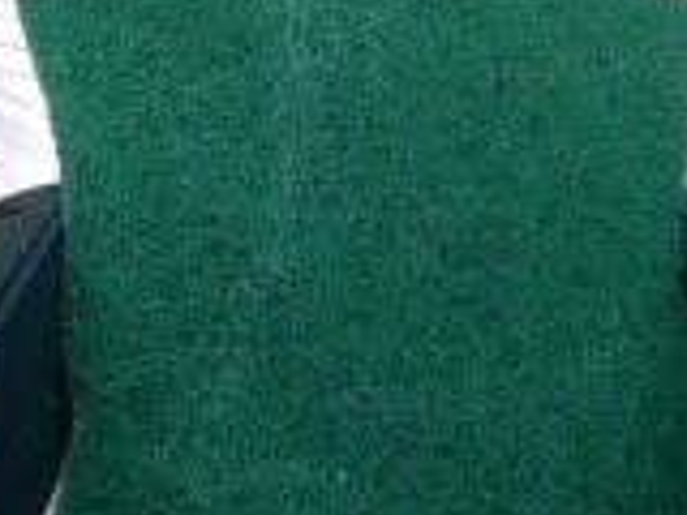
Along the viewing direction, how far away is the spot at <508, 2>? 3.6in
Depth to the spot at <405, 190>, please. 3.3in
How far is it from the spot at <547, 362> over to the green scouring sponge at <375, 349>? 0.6in
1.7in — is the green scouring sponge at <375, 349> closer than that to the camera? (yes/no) no
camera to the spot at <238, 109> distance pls 3.4in
